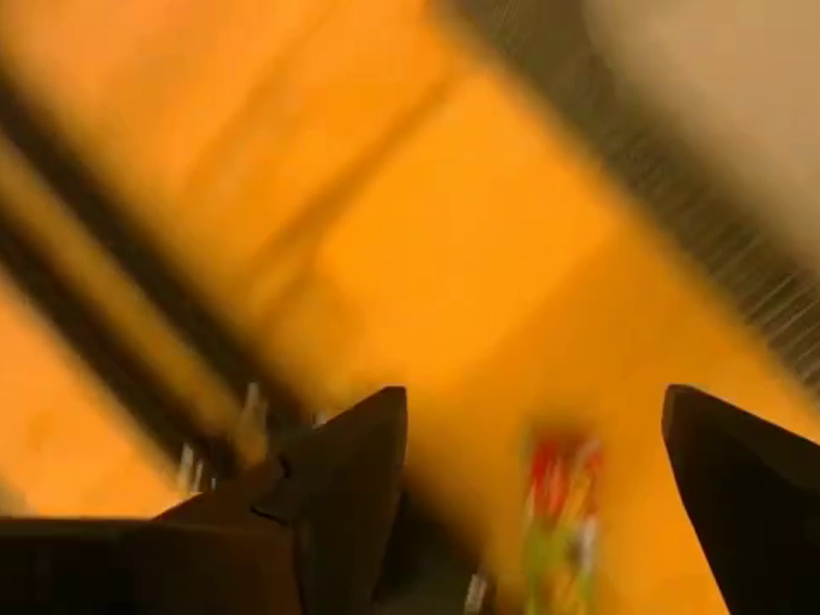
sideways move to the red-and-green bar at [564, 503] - Right: 4 cm
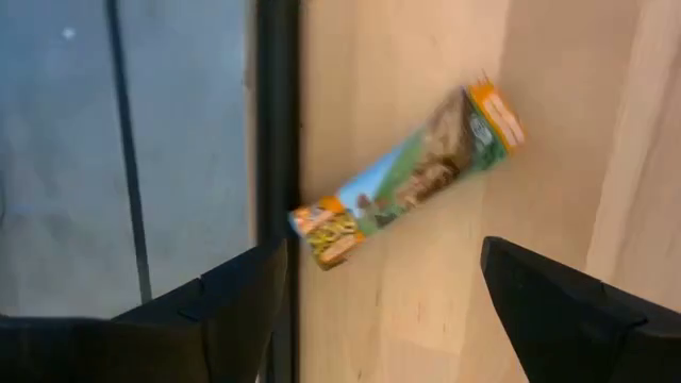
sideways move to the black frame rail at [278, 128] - Left: 5 cm
